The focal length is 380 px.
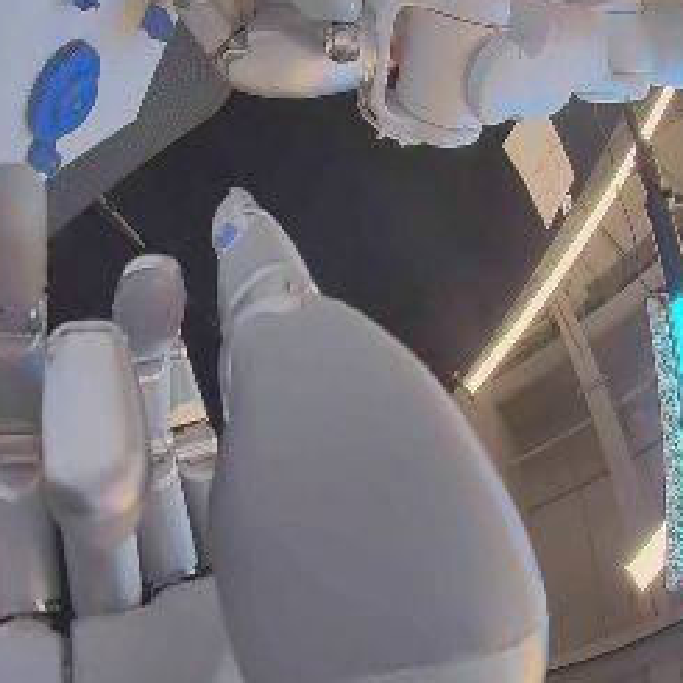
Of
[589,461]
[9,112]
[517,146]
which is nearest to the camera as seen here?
[9,112]

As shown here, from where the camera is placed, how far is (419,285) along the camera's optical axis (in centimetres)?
120.7

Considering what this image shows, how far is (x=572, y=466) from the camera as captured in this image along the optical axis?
2.724 meters

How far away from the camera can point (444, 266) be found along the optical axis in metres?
1.198

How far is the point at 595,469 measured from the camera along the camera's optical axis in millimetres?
2566

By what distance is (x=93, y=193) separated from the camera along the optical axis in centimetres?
37.0

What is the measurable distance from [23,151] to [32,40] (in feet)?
0.263

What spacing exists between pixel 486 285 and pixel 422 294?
0.236 meters

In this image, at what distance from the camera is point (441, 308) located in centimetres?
125.1

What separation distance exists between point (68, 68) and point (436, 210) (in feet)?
3.531

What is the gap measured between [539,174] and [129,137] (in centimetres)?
120.1

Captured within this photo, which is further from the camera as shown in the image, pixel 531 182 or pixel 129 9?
pixel 531 182

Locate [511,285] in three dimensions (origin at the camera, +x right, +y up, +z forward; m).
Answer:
(0.600, 0.154, 1.270)

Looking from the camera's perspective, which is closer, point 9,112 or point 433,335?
point 9,112

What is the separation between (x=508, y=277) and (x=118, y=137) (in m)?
1.230

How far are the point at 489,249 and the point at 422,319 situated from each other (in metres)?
0.291

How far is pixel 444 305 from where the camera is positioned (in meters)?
1.248

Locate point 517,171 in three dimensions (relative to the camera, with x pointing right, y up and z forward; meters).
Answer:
(0.577, 0.430, 1.123)

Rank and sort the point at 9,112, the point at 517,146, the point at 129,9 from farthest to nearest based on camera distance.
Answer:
1. the point at 517,146
2. the point at 129,9
3. the point at 9,112

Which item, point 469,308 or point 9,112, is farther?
point 469,308

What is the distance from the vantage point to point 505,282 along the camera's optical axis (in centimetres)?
126.2

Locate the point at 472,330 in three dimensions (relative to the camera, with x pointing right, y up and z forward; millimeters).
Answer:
(463, 31, 1304)

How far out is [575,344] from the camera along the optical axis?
259.1cm
